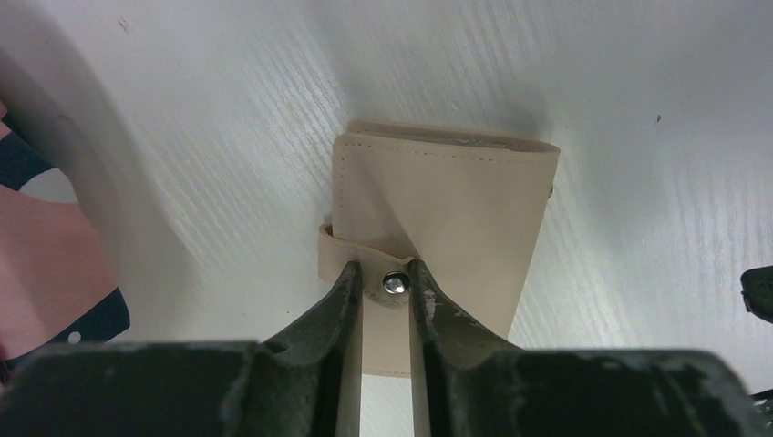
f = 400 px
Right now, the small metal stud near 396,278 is 6 mm from the gripper tips.
